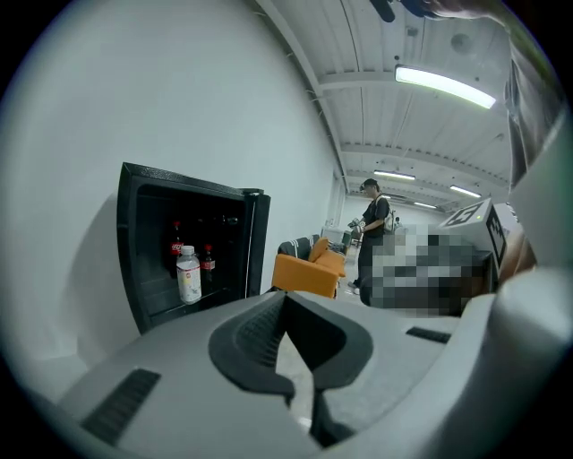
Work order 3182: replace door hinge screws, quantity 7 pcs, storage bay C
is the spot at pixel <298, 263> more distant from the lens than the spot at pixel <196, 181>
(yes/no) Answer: Yes.
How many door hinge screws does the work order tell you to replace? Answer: 7 pcs
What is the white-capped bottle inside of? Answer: It is inside the small black cabinet.
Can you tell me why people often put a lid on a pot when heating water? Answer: A lid keeps heat in, so the water boils sooner.
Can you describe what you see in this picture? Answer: A wide-angle view past a gripper shows a small open black cabinet holding bottles by a white wall, with orange furniture and a person standing in a bright room behind it.
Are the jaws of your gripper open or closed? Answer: They look open
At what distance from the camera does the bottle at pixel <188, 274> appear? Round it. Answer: Maybe 1 foot.
